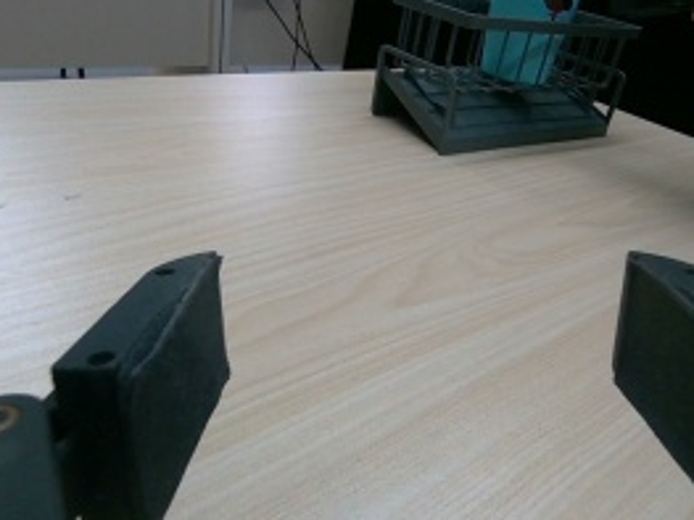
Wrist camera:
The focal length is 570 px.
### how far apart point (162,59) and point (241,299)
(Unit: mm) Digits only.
1563

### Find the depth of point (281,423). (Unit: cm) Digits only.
19.6

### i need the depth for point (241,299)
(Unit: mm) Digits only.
250

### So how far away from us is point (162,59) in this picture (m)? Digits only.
1.621

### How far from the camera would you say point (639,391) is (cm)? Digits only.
9.4

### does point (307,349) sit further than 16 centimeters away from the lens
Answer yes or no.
yes

